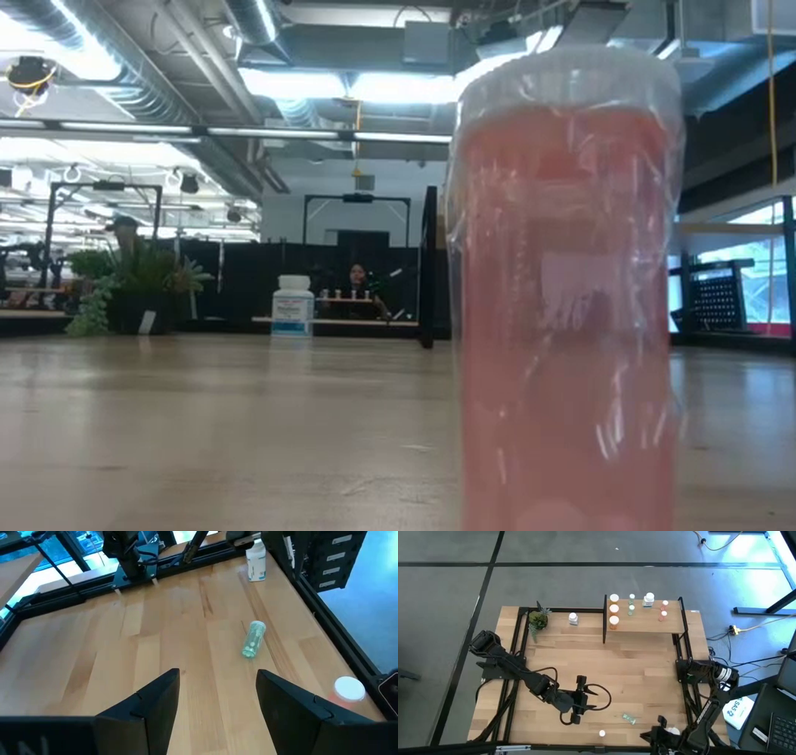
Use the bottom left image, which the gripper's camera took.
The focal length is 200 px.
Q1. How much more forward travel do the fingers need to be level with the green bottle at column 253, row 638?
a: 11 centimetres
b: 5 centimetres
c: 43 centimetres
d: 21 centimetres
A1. d: 21 centimetres

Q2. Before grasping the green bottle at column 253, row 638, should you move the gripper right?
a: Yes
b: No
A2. a: Yes

